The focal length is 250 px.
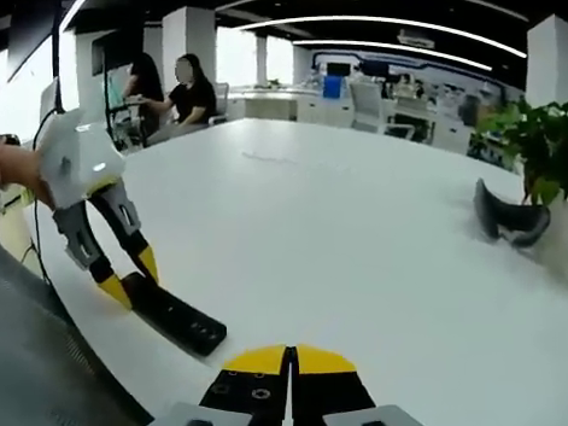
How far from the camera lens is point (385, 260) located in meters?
0.311

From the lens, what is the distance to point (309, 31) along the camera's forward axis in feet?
16.685

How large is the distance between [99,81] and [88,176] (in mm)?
3949

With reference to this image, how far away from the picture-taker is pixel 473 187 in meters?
0.555

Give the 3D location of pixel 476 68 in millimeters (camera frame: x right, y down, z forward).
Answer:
(4564, -3524, 4025)

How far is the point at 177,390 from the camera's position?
16.0 cm

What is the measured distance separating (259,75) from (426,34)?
12.816 feet

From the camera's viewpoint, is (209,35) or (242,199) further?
(209,35)

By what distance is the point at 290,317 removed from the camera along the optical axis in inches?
9.28

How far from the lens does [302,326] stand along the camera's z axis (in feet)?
0.744

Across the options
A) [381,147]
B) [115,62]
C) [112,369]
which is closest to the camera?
[112,369]

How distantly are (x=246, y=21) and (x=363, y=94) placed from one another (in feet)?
13.109

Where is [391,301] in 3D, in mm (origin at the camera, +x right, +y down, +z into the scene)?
(117, 96, 250)

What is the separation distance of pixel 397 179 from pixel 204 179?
44.9cm

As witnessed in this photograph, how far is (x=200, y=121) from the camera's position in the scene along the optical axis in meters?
1.971

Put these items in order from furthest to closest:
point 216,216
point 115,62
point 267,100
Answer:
1. point 267,100
2. point 115,62
3. point 216,216

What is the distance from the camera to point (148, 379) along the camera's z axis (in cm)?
16.4

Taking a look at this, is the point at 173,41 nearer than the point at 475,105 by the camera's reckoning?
No

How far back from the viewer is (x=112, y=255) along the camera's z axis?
1.017ft

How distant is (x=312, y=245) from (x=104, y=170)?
264mm

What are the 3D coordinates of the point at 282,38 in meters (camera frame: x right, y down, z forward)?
(-0.042, -4.416, 5.330)

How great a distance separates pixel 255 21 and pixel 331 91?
280.2cm

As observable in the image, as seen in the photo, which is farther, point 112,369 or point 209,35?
point 209,35
